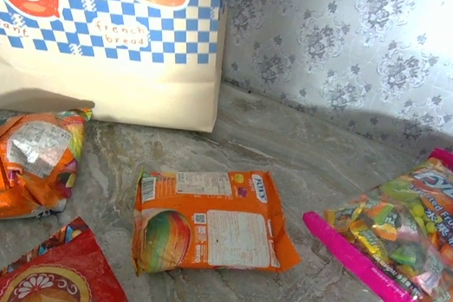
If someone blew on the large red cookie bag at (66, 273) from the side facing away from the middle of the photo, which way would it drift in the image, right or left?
Right
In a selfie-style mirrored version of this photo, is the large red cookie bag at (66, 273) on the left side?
No
